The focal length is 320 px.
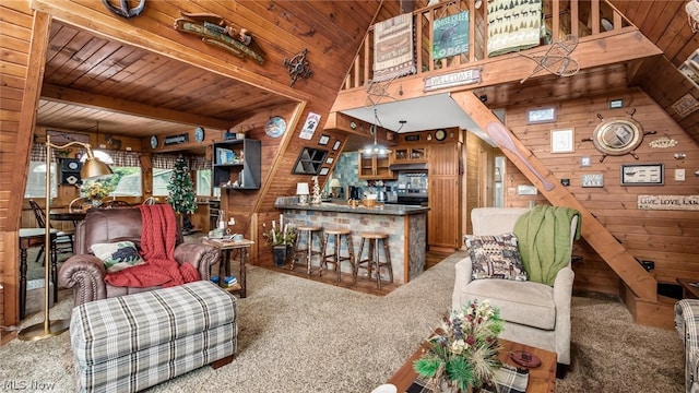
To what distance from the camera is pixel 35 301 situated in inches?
131

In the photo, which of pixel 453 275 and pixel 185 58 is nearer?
pixel 185 58

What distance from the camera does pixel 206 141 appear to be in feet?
20.3

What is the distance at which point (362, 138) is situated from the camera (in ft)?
19.9

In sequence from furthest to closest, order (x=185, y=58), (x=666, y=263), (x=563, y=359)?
(x=666, y=263) > (x=185, y=58) > (x=563, y=359)

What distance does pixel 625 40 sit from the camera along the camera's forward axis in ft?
8.79

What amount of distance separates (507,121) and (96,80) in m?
4.82

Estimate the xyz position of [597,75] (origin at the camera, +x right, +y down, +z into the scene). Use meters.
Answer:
(2.42, -1.18, 3.10)

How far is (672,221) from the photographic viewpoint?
329cm

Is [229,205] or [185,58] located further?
[229,205]

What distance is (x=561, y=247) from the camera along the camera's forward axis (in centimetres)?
249

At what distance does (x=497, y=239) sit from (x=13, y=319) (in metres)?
4.14

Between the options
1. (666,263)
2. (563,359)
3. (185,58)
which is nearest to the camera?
(563,359)

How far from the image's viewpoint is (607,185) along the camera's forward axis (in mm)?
3561

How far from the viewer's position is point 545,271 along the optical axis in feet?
8.23

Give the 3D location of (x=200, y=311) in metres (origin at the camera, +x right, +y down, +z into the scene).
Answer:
(-0.93, 0.72, 1.97)

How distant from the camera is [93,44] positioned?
260cm

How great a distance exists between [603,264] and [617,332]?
53.3 inches

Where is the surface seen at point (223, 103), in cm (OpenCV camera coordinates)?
(-171, -127, 431)

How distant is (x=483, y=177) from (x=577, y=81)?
14.0 ft

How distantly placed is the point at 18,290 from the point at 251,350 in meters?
2.20

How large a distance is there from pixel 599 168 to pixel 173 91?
5033mm
